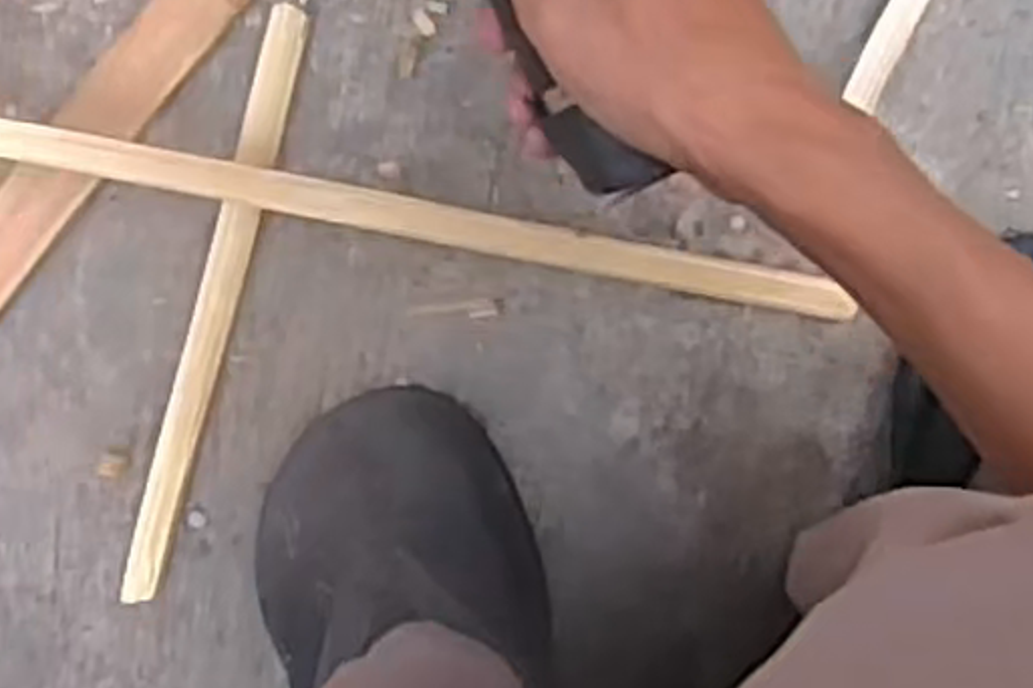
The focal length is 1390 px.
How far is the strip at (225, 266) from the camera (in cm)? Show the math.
Edges: (297, 2), (138, 605)
Actual span ~ 24.9 cm
Apparent span = sqrt((297 - 138)**2 + (605 - 2)**2) = 624 px
Depth = focal length * actual span / apparent span = 1390 * 24.9 / 624 = 55.5 cm
